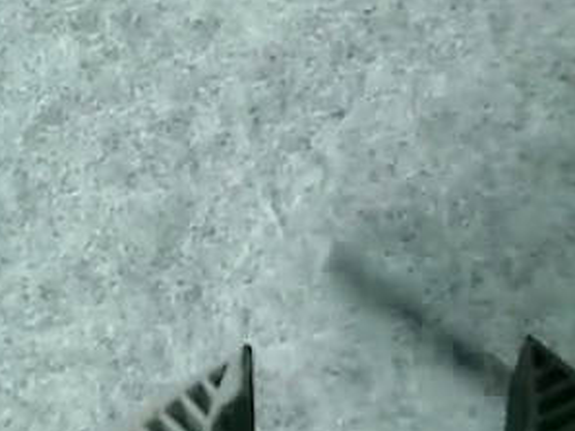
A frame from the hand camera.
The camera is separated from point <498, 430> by 0.142 m.
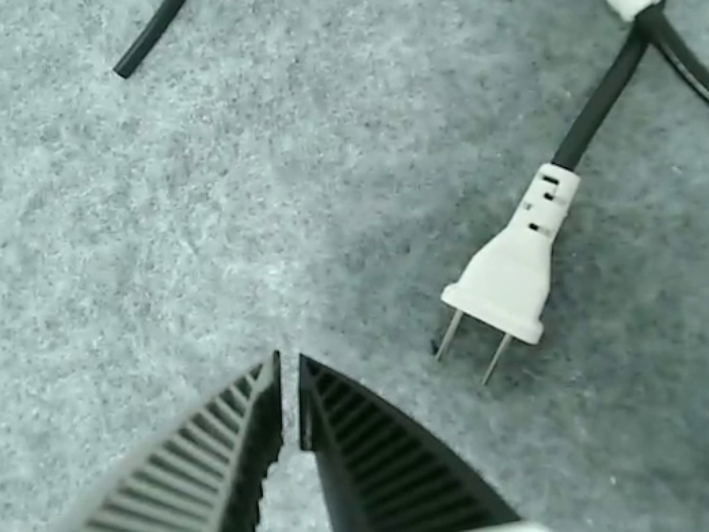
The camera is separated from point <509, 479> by 0.139 m.
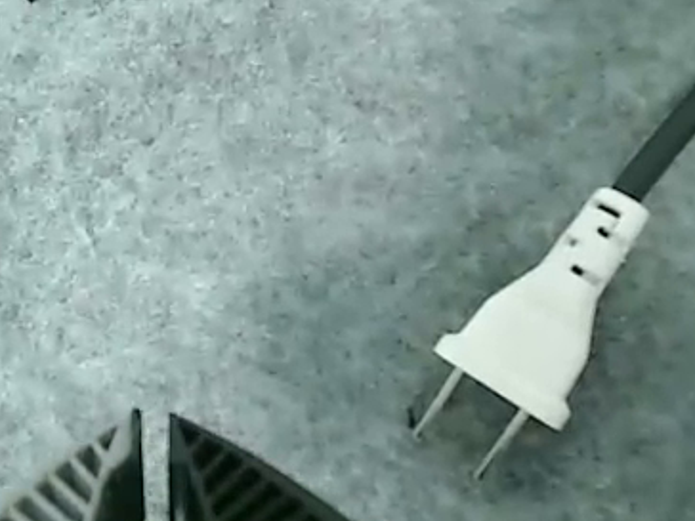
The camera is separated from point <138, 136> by 0.159 m.
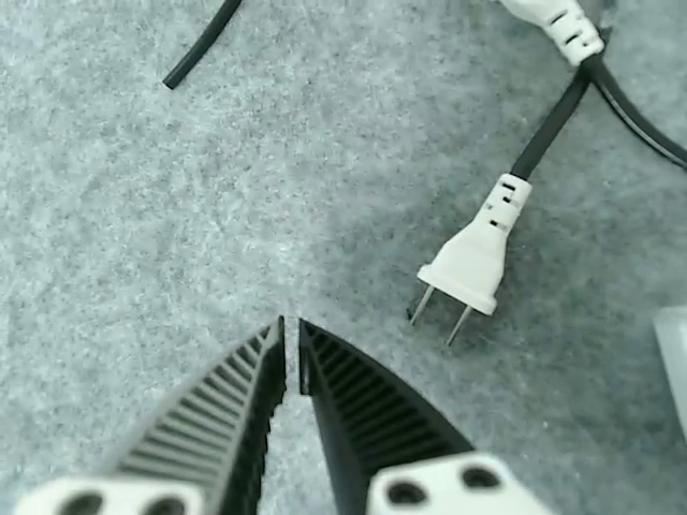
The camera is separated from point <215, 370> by 0.101 m.
